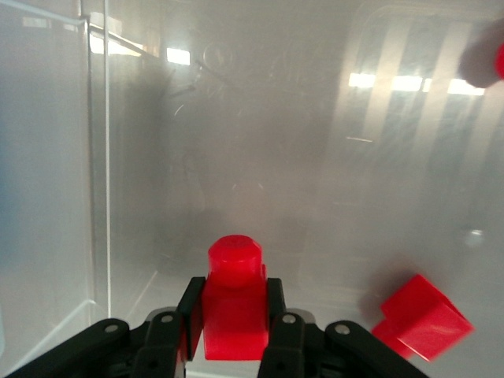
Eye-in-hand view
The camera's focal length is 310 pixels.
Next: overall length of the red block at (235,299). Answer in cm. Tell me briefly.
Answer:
Physically, the red block at (235,299) is about 6 centimetres in length.
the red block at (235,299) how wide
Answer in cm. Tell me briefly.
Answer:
The span of the red block at (235,299) from edge to edge is 3 centimetres.
